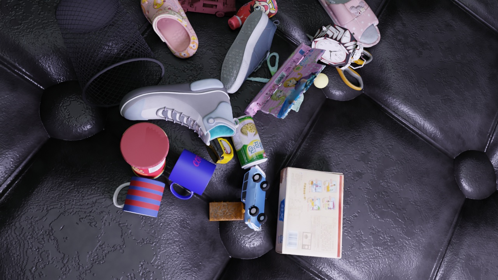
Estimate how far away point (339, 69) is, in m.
1.013
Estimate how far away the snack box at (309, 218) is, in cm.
88.6
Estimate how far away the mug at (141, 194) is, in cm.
80.0
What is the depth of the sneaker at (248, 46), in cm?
93.0
